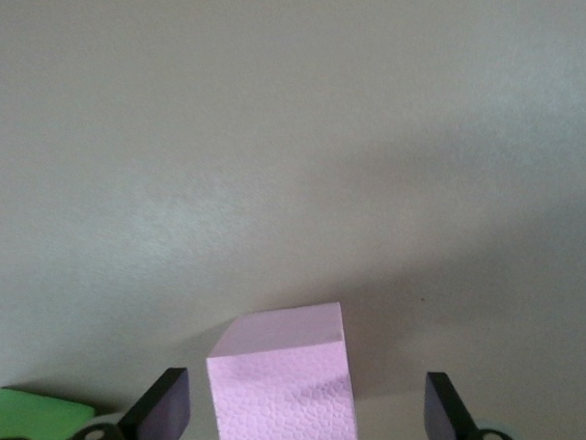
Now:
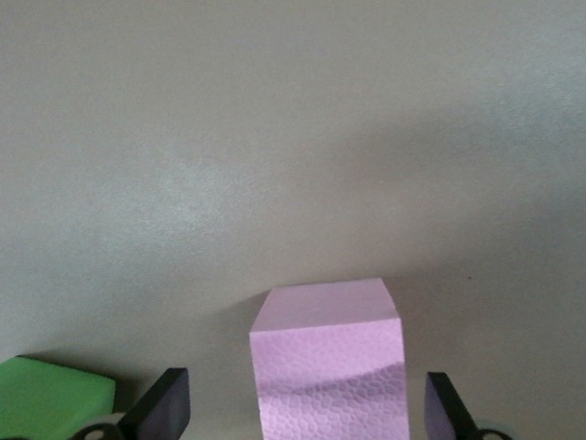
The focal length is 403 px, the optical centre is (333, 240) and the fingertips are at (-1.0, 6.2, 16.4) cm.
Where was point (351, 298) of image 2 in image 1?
[306, 322]
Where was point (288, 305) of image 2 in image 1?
[249, 331]
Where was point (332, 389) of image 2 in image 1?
[284, 408]
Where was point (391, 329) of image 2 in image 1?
[335, 351]
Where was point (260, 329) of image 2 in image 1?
[218, 355]
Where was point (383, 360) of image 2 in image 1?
[329, 380]
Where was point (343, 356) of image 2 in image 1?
[293, 378]
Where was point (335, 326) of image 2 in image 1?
[285, 350]
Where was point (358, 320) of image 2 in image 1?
[306, 343]
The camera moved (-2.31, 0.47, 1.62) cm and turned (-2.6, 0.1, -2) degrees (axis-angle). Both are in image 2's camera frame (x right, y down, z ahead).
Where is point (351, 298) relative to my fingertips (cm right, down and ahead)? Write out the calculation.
Same point in image 1: (306, 322)
Lens distortion: small
With the camera's turn undone = (306, 322) rotated by (2.6, -0.1, 2) degrees = (303, 302)
Disparity in x = 303 - 351 = -48 px
Pixels from centre = 303 - 333 = -30 px
Depth = (focal length × move right - pixels from centre × move ahead) / disparity = (403 × (-2.31) - (-30) × 1.62) / (-48) = (-930.93 - (-48.6)) / (-48) = -882.33 / (-48) = 18.4 cm
Right of the camera = (x - centre x) × depth / focal length = (351 - 333) × 18.4 / 403 = 0.8 cm
Down from the camera = (y - centre y) × depth / focal length = (298 - 240) × 18.4 / 403 = 2.6 cm
Offset = (right, down, depth) - fingertips = (0.8, 2.6, 18.4) - (-1.0, 6.2, 16.4) = (1.8, -3.6, 2.0) cm
Between the fingers? no
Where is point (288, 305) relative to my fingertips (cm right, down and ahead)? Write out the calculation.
Same point in image 1: (249, 331)
Lens distortion: small
With the camera's turn undone = (249, 331) rotated by (2.6, -0.1, 2) degrees = (246, 309)
Disparity in x = 246 - 288 = -42 px
Pixels from centre = 246 - 333 = -87 px
Depth = (focal length × move right - pixels from centre × move ahead) / disparity = (403 × (-2.31) - (-87) × 1.62) / (-42) = (-930.93 - (-140.94)) / (-42) = -789.99 / (-42) = 18.8 cm
Right of the camera = (x - centre x) × depth / focal length = (288 - 333) × 18.8 / 403 = -2.1 cm
Down from the camera = (y - centre y) × depth / focal length = (305 - 240) × 18.8 / 403 = 3.0 cm
Offset = (right, down, depth) - fingertips = (-2.1, 3.0, 18.8) - (-1.0, 6.2, 16.4) = (-1.1, -3.2, 2.4) cm
Between the fingers? no
